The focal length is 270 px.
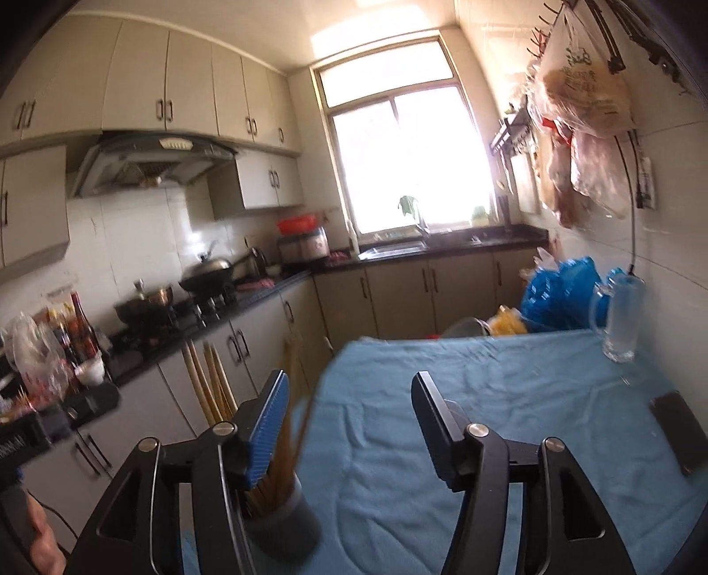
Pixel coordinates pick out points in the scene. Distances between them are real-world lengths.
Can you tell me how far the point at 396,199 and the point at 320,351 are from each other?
50.01 inches

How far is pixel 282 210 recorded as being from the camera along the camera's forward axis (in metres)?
2.177

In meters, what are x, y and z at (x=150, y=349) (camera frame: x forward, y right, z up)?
(0.761, -0.698, -0.156)

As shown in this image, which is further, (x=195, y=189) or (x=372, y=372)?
(x=195, y=189)

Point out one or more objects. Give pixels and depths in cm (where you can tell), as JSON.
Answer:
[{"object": "glass mug", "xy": [622, 319]}, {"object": "blue cloth", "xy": [509, 398], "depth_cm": 35.3}, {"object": "dark phone", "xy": [679, 431]}]

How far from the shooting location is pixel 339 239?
2.142 metres

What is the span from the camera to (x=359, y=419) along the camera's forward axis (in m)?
0.398

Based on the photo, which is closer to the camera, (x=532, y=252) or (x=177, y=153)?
(x=177, y=153)

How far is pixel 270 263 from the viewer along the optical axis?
6.500 ft

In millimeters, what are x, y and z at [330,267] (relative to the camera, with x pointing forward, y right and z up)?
(1666, -116, 234)

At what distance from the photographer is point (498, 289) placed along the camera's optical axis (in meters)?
1.319

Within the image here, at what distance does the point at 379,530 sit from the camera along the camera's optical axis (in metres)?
0.208

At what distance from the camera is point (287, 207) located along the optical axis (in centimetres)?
204.2

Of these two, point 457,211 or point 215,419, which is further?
point 457,211

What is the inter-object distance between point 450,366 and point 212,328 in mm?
881

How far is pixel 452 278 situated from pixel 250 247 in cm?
144.1

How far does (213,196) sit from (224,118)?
54.3cm

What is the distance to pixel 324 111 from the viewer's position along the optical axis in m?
1.866
